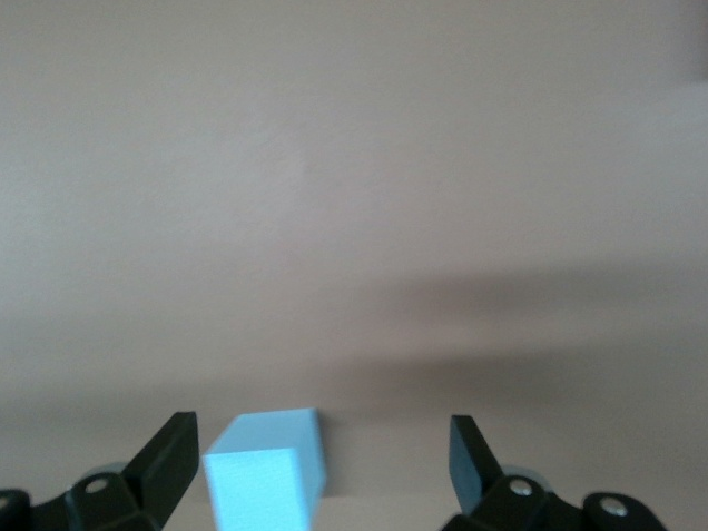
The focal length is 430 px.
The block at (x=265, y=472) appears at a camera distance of 27 cm.
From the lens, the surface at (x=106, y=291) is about 34 cm away.
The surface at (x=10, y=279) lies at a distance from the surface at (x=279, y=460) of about 27 cm.
